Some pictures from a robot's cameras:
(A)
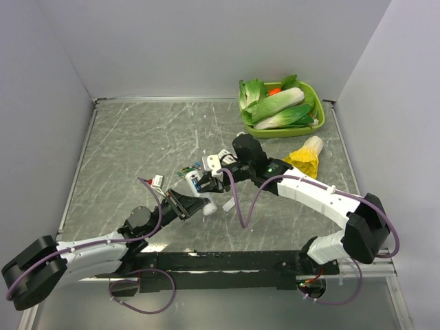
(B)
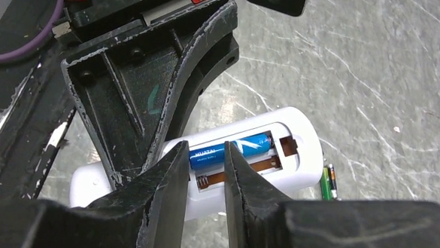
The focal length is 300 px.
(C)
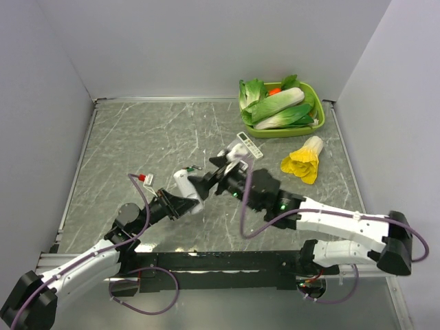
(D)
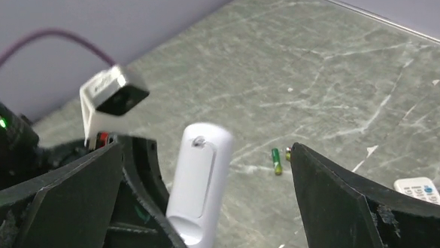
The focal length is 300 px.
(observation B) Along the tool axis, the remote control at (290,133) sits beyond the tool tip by one centimetre.
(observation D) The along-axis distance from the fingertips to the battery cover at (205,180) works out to three centimetres.
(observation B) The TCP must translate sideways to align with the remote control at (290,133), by four centimetres right.
